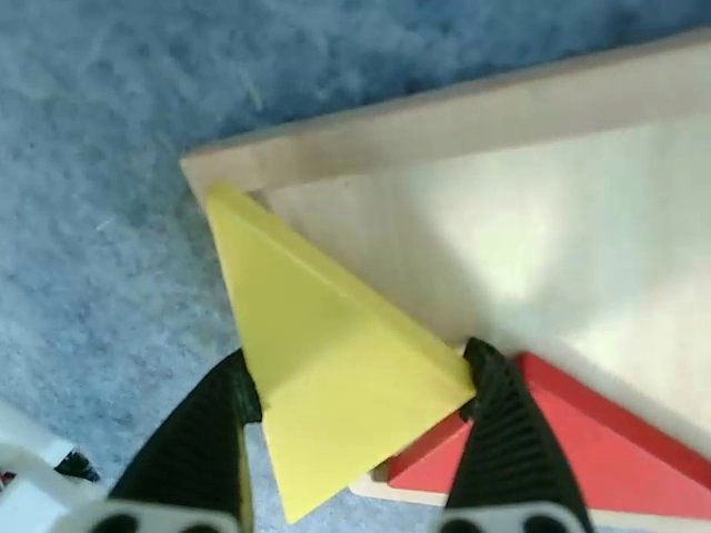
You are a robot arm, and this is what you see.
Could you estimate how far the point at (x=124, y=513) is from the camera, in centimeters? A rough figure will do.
7cm

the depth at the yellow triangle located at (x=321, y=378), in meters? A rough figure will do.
0.11m

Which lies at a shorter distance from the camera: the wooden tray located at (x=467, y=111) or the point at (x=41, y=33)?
the wooden tray located at (x=467, y=111)

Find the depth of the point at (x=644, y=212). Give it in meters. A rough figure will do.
0.09m

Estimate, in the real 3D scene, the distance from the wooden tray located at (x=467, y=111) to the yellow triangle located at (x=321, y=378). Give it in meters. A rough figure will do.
0.06m

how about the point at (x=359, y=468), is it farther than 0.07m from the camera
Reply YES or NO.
YES

